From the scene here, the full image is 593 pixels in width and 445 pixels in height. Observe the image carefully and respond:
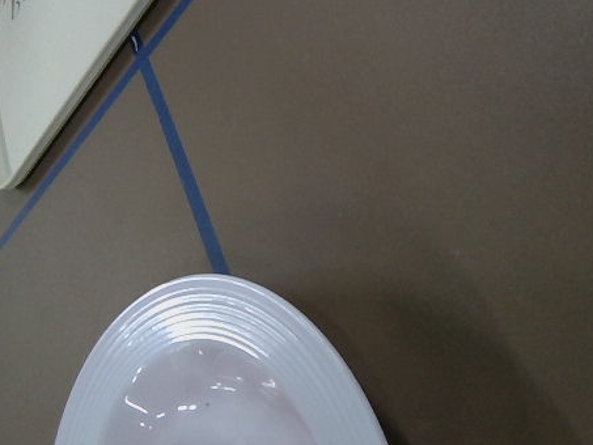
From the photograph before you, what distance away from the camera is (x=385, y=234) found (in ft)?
0.841

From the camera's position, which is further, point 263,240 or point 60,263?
point 60,263

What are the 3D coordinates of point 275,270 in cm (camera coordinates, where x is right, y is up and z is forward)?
(-1.0, -2.3, 29.4)

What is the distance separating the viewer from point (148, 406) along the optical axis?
0.302 metres

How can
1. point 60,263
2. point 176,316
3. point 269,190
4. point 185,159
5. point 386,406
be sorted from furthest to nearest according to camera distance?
point 60,263, point 185,159, point 269,190, point 176,316, point 386,406

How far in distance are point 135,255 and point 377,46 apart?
19.4 centimetres

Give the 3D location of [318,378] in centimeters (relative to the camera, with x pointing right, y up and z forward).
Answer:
(0.8, -5.8, 22.4)

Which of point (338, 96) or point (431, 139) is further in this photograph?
point (338, 96)

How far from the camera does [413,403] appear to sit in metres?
0.236

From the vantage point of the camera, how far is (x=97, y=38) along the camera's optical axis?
443 mm

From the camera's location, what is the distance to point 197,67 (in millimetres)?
362

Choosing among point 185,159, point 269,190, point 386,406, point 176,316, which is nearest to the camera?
point 386,406

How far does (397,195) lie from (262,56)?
0.399 feet

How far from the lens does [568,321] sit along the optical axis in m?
0.204

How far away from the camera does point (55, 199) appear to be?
0.448 metres

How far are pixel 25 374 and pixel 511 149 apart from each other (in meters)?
0.369

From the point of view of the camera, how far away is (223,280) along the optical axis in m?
0.260

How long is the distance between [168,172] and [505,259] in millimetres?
214

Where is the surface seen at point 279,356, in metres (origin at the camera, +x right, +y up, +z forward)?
(-0.007, -0.053, 0.240)

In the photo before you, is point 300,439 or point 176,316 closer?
point 300,439

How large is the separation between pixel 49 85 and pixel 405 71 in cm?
33.3

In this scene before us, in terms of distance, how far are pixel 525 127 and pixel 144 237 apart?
23.3 cm

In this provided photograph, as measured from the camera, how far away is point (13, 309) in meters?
0.462
